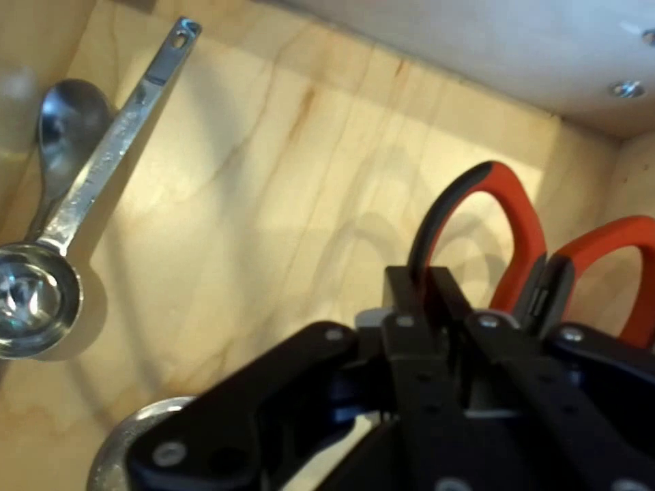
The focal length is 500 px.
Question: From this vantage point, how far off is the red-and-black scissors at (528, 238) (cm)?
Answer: 18.1 cm

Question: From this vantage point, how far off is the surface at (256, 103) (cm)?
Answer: 22.2 cm

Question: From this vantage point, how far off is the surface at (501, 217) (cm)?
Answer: 23.4 cm

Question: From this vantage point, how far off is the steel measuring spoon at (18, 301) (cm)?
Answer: 18.6 cm

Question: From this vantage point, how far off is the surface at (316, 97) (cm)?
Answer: 22.5 cm

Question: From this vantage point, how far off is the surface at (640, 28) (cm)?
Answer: 17.5 cm

